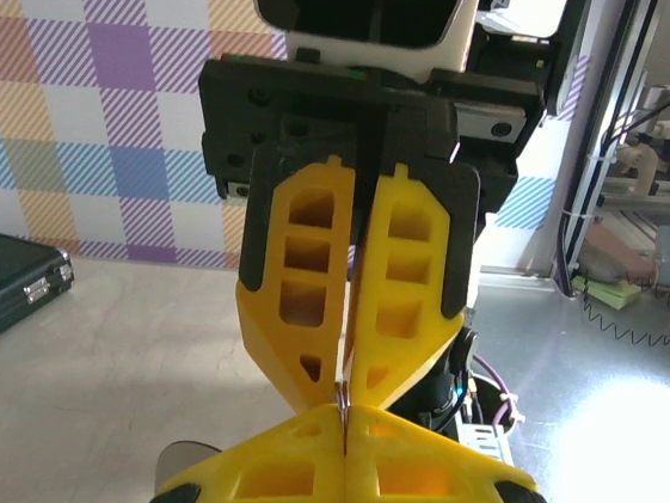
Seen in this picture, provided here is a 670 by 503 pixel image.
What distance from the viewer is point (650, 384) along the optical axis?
559 mm

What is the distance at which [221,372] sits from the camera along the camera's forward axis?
1.795 ft

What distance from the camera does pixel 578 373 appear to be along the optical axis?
1.873 feet

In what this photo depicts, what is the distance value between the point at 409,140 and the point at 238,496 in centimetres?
9.2

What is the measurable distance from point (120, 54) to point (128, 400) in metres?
0.487

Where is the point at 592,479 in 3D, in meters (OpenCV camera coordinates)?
(0.250, 0.221, 0.445)

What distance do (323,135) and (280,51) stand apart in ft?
1.951

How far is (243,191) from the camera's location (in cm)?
16.5

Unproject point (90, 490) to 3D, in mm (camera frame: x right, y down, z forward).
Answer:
(-217, 211, 411)

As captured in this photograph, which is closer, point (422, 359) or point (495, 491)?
point (495, 491)

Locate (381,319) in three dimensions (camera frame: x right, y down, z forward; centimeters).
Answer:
(1.1, 1.7, 11.5)

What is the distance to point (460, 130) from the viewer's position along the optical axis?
0.144 m

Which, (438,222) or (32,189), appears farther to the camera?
(32,189)

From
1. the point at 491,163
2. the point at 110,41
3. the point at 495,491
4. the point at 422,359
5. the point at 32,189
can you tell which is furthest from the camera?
the point at 32,189

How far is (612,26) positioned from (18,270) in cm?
82.3

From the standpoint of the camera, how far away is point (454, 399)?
51.6 centimetres

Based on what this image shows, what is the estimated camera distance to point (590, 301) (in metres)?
0.700

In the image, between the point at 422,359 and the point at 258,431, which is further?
the point at 258,431

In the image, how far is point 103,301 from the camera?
653 mm

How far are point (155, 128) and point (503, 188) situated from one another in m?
0.682

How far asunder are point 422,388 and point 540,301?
344 millimetres

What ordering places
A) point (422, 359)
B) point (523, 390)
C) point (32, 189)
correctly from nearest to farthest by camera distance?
point (422, 359) → point (523, 390) → point (32, 189)

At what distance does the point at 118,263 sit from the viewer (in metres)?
0.740
